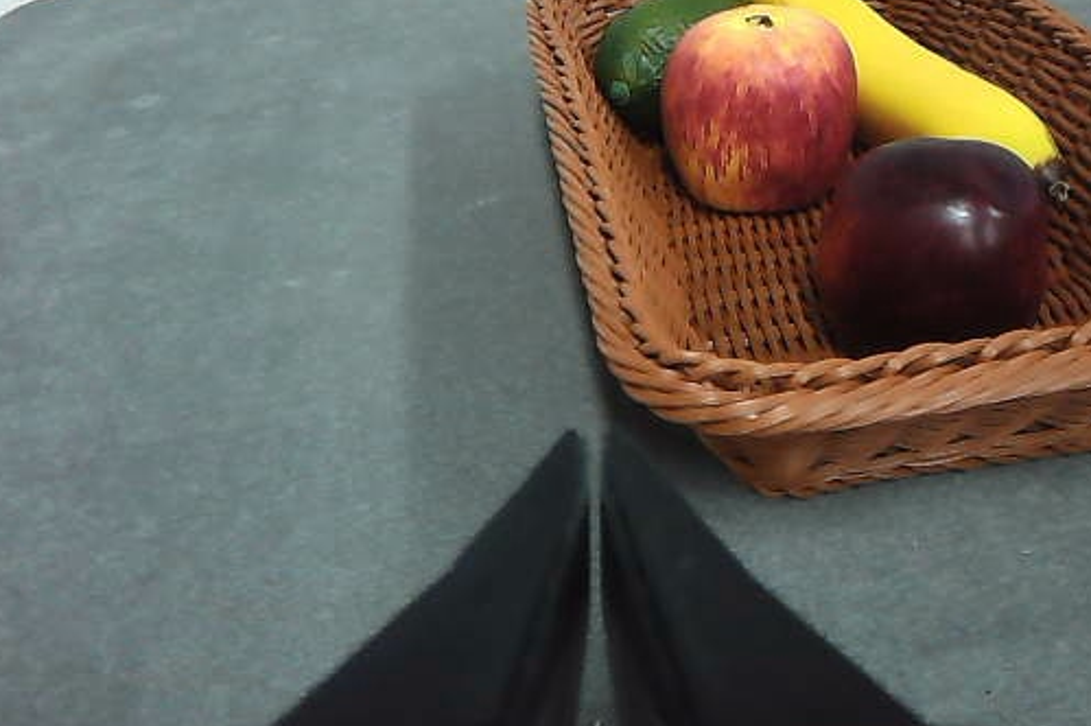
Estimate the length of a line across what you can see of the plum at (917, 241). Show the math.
Actual span ≈ 6.3 cm
Edges: (815, 257), (1051, 222)
Span in pixels = sqrt((1051 - 815)^2 + (257 - 222)^2) = 239 px
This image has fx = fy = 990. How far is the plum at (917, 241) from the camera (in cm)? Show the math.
Distance from the camera = focal length * actual span / span in pixels = 990 * 6.3 / 239 = 26.1 cm
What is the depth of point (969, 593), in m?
0.238
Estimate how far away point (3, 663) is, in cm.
23.9
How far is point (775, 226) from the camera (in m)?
0.356
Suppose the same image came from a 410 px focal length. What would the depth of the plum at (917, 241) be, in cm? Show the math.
Distance from the camera = focal length * actual span / span in pixels = 410 * 6.3 / 239 = 10.8 cm
